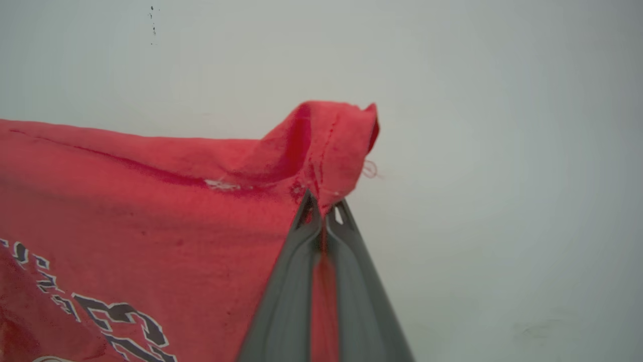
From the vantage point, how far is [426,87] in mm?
313

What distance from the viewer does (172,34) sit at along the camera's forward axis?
331mm

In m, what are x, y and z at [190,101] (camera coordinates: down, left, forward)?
(-0.113, 0.191, 0.358)

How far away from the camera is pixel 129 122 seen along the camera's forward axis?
1.214 ft

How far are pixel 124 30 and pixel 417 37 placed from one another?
402 mm

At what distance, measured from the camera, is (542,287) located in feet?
1.23

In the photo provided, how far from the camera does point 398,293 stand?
16.49 inches

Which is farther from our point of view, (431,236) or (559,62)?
(431,236)

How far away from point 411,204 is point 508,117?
0.17 meters

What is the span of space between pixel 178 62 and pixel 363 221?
0.36m

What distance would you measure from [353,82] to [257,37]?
0.14m

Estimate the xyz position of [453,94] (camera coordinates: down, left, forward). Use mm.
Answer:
(-108, -171, 312)

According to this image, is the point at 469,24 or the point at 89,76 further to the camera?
the point at 89,76

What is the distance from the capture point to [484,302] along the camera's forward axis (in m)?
0.40

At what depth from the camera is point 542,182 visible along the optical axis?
12.96 inches

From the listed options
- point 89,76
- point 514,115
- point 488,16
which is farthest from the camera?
point 89,76

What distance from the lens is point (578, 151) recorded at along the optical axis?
309mm

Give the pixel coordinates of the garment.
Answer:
(151,211)
